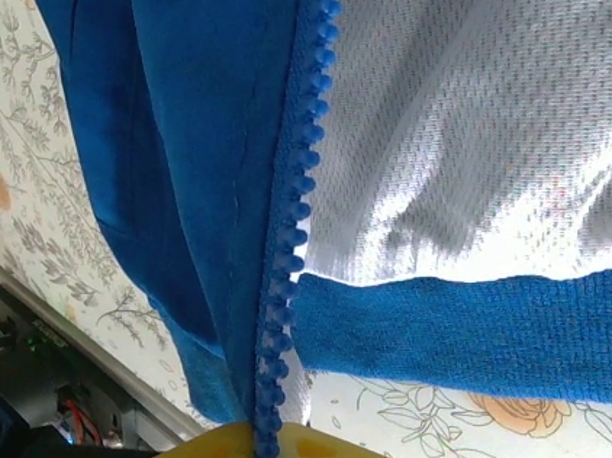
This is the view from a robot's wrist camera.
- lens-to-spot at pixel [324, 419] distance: 22.9 centimetres
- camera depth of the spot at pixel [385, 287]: 16.9 centimetres
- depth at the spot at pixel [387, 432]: 20.8 centimetres
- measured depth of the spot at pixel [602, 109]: 11.5 centimetres
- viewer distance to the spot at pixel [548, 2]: 11.5 centimetres
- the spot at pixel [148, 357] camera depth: 31.1 centimetres
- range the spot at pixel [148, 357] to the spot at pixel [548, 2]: 26.6 centimetres
